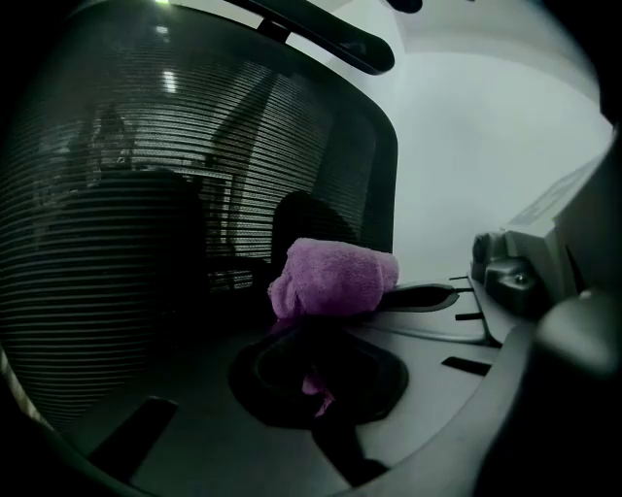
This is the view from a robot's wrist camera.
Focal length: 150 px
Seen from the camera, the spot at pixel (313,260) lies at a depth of 4.3in.
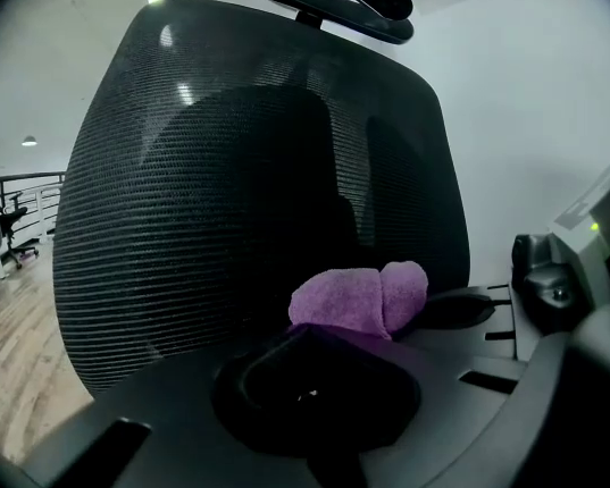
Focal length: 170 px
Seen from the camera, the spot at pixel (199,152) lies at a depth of 4.0in.
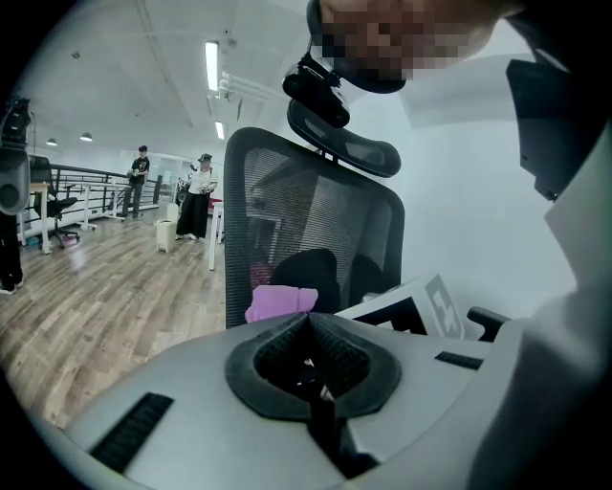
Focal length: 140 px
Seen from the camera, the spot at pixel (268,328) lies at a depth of 3.2in.
